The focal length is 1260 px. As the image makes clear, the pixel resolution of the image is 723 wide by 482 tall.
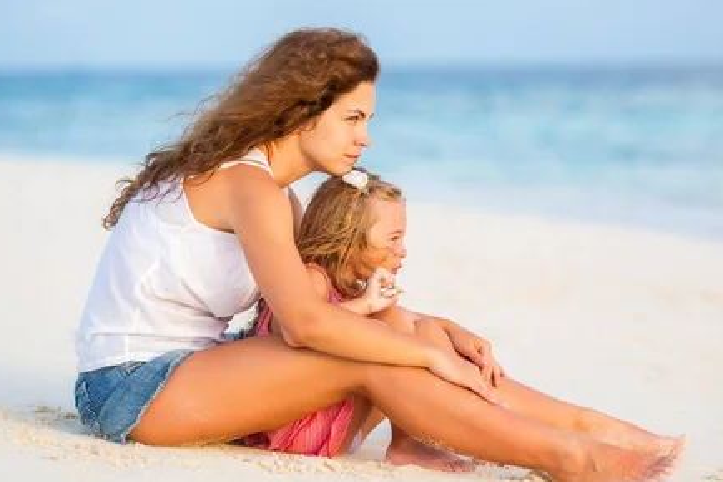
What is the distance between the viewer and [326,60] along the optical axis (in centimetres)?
397

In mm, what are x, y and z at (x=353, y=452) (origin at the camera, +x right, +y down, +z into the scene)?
(-28, 711, 4242)

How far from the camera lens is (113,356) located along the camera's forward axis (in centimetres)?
392

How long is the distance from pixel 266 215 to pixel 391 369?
583mm

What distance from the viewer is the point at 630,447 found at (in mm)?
4018

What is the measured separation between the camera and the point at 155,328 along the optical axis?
3.93m

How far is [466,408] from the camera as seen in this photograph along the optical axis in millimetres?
3720

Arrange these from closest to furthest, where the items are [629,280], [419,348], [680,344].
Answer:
1. [419,348]
2. [680,344]
3. [629,280]

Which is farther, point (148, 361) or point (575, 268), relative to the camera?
point (575, 268)

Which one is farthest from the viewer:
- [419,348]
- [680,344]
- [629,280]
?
[629,280]

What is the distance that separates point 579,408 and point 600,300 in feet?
11.6

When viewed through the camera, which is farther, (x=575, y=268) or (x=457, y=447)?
(x=575, y=268)

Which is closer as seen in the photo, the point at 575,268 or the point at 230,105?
the point at 230,105

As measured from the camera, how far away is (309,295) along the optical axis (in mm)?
3656

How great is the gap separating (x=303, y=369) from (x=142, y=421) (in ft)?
1.72

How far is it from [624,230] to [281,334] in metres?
7.44

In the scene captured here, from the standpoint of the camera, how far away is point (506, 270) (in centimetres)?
838

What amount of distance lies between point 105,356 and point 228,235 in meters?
0.54

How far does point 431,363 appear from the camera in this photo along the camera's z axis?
3.69 metres

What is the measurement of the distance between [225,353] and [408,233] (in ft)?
20.4

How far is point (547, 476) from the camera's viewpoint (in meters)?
3.77

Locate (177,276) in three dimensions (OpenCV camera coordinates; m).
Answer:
(-0.56, 0.11, 3.86)

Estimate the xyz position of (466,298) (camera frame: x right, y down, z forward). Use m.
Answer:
(0.62, 0.34, 7.47)
